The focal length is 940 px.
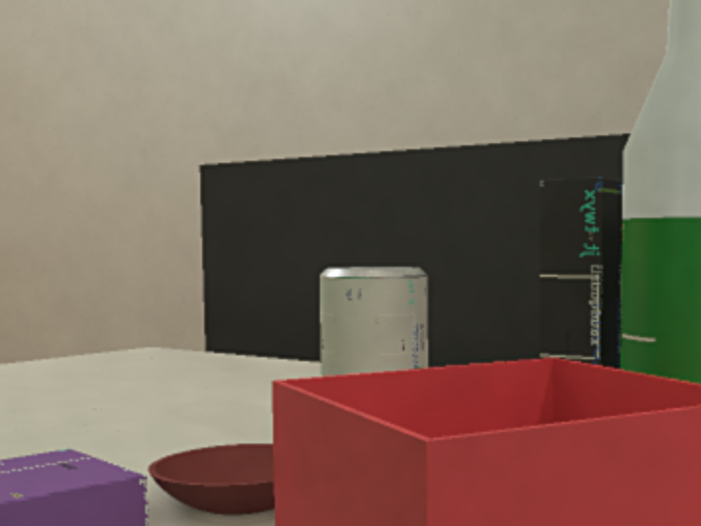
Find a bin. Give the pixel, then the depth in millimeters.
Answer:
[521,517], 279 millimeters

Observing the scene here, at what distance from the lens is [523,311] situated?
40.15 inches

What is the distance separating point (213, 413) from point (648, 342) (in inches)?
16.45

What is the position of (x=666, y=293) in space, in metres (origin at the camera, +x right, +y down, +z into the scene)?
(0.158, 0.015, 0.454)

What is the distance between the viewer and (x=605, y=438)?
29.1 cm

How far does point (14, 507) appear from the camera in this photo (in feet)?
1.37

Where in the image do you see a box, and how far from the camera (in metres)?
(36, 505), 0.424 metres

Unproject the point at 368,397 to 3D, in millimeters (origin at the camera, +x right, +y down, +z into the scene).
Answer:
(8, 58, 407)

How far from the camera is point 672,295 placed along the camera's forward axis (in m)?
0.45

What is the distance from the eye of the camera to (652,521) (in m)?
0.30

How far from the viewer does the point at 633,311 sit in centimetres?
47.3

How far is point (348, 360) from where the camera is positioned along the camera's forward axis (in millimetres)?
558

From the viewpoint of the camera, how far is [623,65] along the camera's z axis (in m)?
2.68
